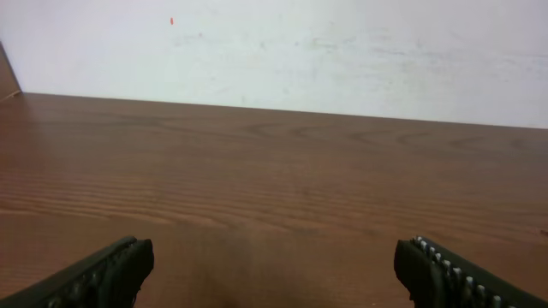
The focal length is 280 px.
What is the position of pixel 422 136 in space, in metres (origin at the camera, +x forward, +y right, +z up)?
(0.556, 0.294, 0.036)

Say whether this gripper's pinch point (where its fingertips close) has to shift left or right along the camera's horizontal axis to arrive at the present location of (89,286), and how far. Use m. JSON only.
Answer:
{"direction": "left", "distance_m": 0.042}

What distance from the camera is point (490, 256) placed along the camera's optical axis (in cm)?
31.2

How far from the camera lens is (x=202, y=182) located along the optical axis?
1.273ft

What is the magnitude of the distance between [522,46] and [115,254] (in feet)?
2.38

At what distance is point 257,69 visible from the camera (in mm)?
564

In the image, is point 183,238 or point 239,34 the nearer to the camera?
point 183,238

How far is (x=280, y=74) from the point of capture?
1.862 ft

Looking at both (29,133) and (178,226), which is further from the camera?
(29,133)

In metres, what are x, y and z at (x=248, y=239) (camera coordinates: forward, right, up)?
(0.310, -0.030, -0.095)

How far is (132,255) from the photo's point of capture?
0.08 m

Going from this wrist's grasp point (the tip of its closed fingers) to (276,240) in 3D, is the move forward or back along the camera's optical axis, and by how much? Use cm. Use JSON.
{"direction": "forward", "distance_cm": 21.5}

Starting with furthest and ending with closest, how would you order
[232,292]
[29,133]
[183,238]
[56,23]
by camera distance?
[56,23]
[29,133]
[183,238]
[232,292]

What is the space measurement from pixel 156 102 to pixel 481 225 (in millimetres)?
620

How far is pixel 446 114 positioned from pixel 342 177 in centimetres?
34.9

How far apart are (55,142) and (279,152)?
36.7cm

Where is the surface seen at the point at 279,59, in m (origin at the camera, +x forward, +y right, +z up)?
(0.553, 0.007, 0.189)

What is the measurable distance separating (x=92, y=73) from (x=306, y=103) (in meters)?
0.45

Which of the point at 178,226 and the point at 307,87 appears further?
the point at 307,87

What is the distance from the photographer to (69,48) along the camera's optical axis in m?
0.55

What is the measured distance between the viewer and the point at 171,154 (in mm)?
441

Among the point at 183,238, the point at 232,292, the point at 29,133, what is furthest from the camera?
the point at 29,133

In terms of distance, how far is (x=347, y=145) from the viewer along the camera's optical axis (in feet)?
1.66

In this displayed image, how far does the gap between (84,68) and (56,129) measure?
6.46 inches

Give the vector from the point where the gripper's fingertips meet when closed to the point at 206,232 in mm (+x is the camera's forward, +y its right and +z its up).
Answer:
(219, -77, -55)

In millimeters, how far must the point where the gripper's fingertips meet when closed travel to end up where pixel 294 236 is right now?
232

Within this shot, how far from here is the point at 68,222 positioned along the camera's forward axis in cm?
31.2
